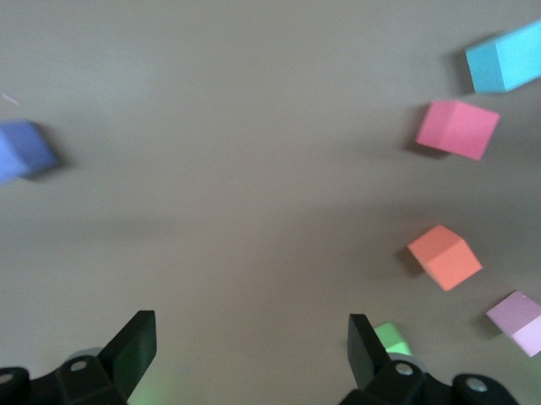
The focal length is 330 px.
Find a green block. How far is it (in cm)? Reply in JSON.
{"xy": [390, 335], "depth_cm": 52.1}
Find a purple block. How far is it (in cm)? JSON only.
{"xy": [517, 315], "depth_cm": 51.5}
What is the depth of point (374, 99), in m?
0.445
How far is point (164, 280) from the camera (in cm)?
50.9
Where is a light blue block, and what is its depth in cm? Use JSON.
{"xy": [504, 62], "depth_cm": 38.3}
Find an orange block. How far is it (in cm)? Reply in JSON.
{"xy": [442, 252], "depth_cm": 44.7}
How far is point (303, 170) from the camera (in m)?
0.469
